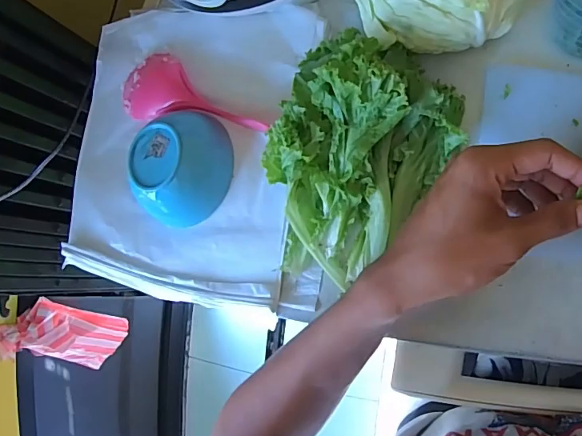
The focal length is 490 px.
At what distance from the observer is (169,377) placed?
147.1cm

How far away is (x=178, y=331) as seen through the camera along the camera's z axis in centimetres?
146.0

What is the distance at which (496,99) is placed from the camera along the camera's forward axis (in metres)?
0.346

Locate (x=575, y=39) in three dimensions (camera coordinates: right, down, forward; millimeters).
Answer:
(211, -143, 316)

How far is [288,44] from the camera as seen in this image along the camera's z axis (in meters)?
0.407

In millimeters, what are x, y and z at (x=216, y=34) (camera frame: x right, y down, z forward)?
(-79, -168, 443)

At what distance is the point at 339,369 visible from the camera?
0.994 ft

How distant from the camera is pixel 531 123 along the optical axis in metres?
0.334

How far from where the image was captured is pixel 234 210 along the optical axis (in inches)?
16.60

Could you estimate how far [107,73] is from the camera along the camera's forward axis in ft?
1.559

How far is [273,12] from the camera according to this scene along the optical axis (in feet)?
1.381

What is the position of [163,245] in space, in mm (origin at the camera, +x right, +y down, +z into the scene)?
(-119, 24, 444)
